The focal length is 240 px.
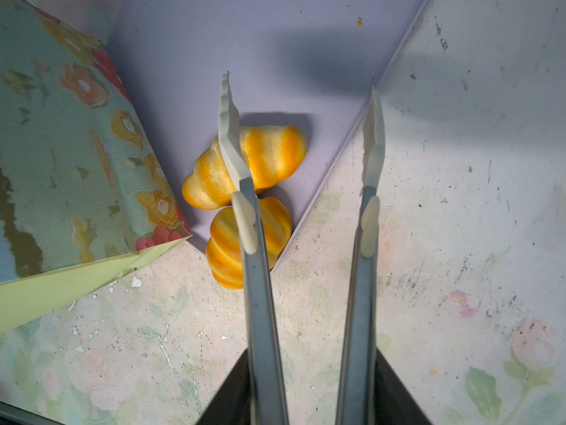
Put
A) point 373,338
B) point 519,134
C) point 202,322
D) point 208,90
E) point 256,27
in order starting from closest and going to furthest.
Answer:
point 373,338 < point 519,134 < point 256,27 < point 208,90 < point 202,322

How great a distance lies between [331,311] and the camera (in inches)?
9.41

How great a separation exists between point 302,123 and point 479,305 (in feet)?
0.743

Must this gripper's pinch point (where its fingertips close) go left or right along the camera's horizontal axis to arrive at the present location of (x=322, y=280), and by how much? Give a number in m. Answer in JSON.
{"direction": "right", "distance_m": 0.032}

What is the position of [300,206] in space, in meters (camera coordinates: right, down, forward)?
(0.019, -0.005, 0.237)

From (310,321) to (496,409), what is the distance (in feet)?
0.624

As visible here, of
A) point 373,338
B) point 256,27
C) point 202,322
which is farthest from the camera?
point 202,322

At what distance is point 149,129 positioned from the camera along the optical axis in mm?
282

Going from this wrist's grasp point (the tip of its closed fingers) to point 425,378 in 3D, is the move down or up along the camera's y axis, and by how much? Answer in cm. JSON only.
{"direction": "down", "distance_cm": 9.9}

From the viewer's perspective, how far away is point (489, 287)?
0.194m

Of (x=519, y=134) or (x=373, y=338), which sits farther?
(x=519, y=134)

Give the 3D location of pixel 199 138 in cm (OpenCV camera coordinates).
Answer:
(-8.6, -7.2, 26.4)

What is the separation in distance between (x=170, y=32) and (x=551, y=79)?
0.344 metres

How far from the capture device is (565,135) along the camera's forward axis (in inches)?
6.70

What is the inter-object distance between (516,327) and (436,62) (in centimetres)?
22.9

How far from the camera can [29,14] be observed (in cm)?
21.5

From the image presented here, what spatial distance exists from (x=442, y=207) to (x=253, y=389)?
8.12 inches

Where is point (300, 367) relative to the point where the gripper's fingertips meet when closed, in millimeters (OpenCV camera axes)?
(11, 104, 162)

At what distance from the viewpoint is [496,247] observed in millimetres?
190

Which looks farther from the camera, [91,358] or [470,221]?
[91,358]

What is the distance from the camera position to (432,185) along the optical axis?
0.664ft

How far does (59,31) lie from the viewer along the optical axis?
23.2 cm

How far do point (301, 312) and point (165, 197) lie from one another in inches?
6.97

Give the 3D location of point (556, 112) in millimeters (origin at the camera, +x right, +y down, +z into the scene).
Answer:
(217, -75, 171)

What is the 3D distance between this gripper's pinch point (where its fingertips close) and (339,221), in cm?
15.3

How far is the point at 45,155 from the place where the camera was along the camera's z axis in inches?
7.05

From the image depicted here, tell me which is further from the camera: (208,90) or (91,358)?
(91,358)
